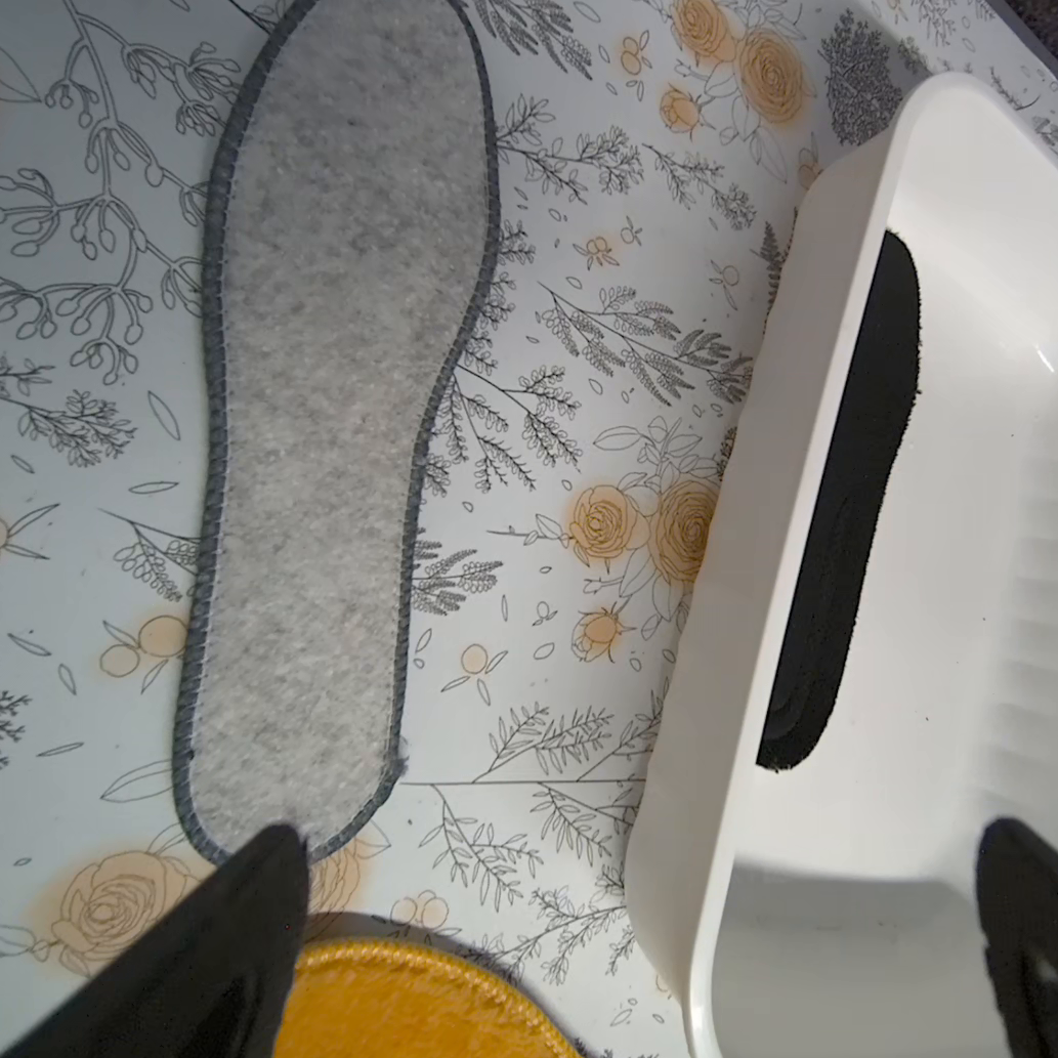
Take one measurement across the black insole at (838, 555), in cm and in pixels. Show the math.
Real size: about 22.6 cm
Edge pixels: (784, 769), (913, 261)
Apparent size = sqrt((913 - 784)^2 + (769 - 261)^2) = 524 px
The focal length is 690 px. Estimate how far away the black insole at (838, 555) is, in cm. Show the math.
Depth = focal length * real size / apparent size = 690 * 22.6 / 524 = 29.8 cm
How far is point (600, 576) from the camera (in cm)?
26.2
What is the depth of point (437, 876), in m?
0.23
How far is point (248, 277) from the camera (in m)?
0.20
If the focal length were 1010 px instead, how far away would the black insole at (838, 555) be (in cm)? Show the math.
Depth = focal length * real size / apparent size = 1010 * 22.6 / 524 = 43.6 cm
